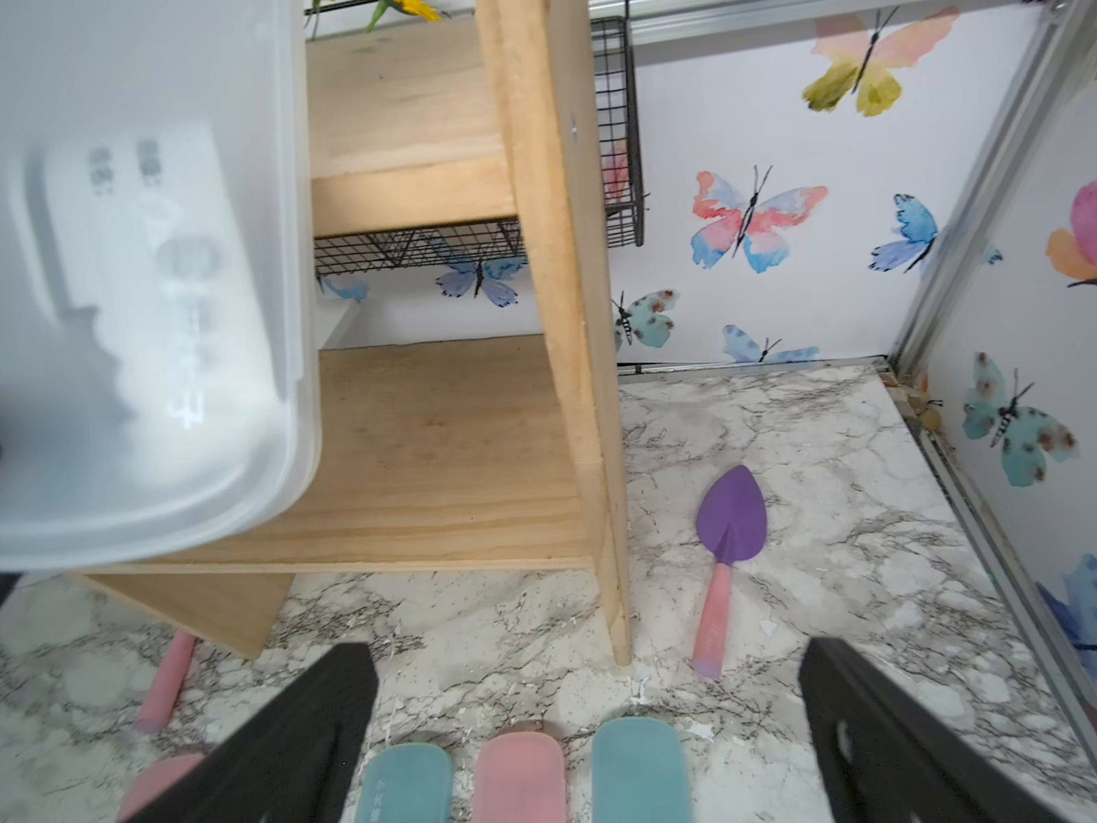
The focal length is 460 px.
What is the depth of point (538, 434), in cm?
34.4
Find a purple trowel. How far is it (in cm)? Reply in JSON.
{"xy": [733, 512], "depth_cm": 50.9}
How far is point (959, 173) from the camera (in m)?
0.49
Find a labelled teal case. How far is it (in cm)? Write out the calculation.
Position in the image: (642, 786)
Endpoints: (592, 770), (685, 770)
Apparent size = 685 - 592 = 93 px
Actual size ≈ 7.6 cm
Depth = focal length × actual size / apparent size = 460 × 7.6 / 93 = 37.6 cm
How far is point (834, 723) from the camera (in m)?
0.09
